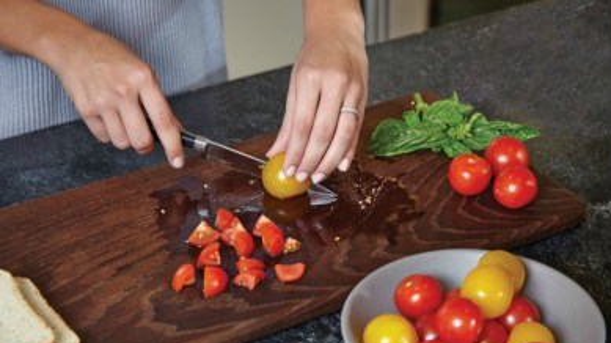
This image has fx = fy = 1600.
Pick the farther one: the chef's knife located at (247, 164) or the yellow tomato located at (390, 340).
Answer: The chef's knife.
